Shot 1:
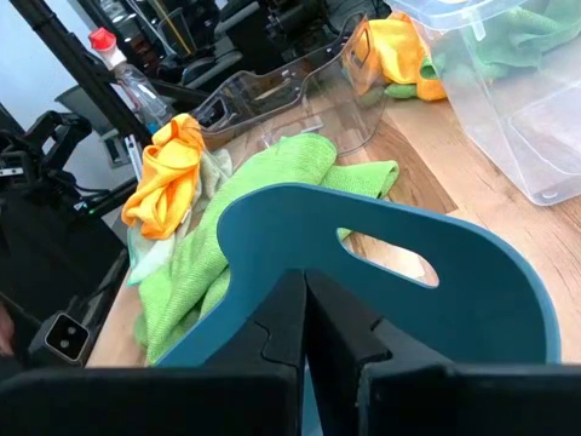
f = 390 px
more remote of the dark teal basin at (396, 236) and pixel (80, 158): pixel (80, 158)
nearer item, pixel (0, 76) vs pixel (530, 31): pixel (530, 31)
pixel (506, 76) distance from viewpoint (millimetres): 208
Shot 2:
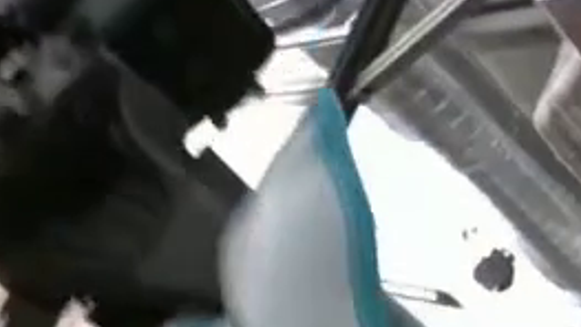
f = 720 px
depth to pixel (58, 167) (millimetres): 175
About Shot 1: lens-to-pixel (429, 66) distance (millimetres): 463
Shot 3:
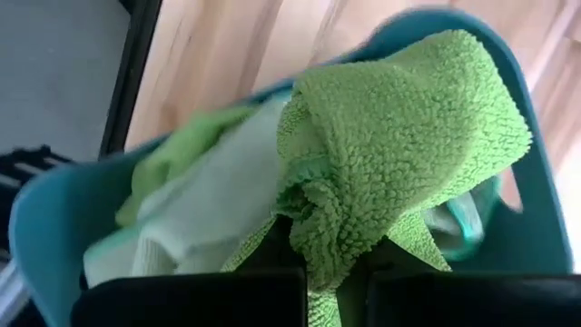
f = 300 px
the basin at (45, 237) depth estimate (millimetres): 169
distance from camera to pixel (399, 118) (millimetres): 79
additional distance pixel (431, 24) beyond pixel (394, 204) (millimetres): 59
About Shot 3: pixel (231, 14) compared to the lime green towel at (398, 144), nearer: lime green towel at (398, 144)
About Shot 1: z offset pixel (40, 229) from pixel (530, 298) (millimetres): 2321
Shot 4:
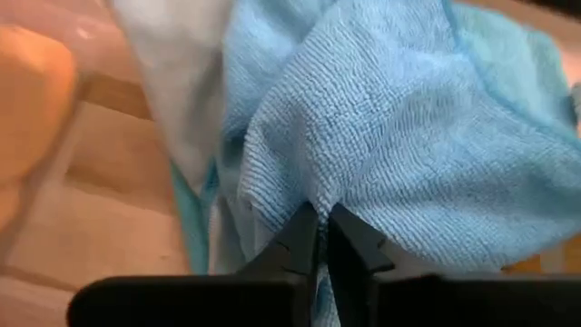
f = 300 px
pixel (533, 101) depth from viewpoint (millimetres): 145
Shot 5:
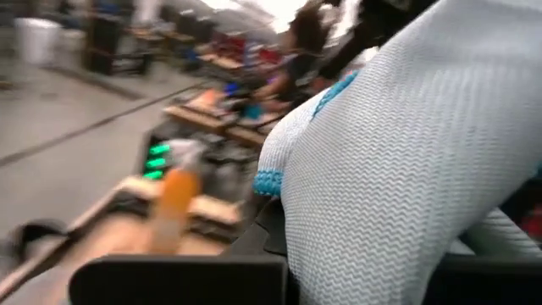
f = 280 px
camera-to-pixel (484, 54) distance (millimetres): 66
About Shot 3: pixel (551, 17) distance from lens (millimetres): 232
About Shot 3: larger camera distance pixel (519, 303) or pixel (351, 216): pixel (351, 216)
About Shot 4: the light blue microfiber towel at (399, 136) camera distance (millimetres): 113
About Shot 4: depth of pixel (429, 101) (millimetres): 117
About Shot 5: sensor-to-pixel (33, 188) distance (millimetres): 1862
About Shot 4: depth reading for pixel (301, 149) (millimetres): 100
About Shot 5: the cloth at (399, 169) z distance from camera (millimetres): 58
